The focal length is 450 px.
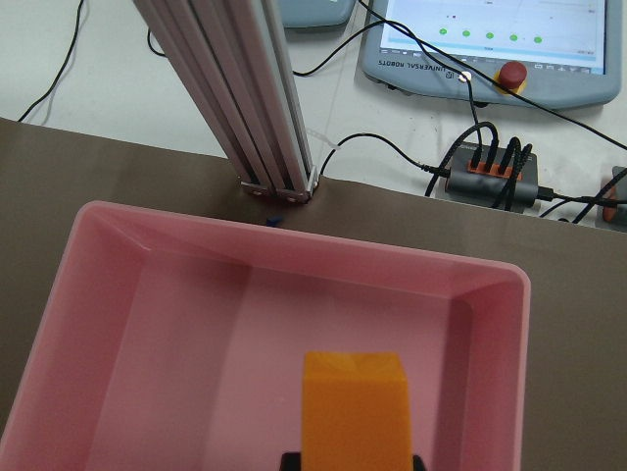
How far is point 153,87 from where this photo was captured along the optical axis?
614 millimetres

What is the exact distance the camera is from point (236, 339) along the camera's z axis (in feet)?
1.305

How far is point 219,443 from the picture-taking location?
37.4cm

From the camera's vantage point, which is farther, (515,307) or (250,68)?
(515,307)

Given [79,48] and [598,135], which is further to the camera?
[79,48]

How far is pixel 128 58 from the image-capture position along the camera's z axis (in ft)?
2.075

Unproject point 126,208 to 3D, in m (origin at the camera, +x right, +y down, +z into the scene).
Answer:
(-0.139, -0.019, 0.335)

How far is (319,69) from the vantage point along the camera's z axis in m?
0.599

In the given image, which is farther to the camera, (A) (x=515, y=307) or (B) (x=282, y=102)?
(A) (x=515, y=307)

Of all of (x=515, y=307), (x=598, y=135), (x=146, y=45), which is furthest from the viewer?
(x=146, y=45)

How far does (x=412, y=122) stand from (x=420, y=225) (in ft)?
0.659

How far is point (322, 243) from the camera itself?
1.049 feet

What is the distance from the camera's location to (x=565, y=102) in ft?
1.709

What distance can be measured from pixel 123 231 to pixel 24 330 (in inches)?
5.91

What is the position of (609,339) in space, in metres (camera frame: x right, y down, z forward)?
(0.243, 0.086, 0.372)

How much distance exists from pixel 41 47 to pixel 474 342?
69.6cm

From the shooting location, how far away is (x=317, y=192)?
1.406 feet

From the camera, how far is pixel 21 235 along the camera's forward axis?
450 mm

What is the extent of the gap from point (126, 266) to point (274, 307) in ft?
0.446

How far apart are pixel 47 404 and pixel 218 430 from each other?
0.131 metres

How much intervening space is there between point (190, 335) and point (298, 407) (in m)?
0.114

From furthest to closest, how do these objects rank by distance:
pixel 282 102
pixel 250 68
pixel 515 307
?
pixel 515 307
pixel 282 102
pixel 250 68

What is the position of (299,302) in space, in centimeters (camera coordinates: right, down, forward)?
(-1.4, 6.1, 40.3)
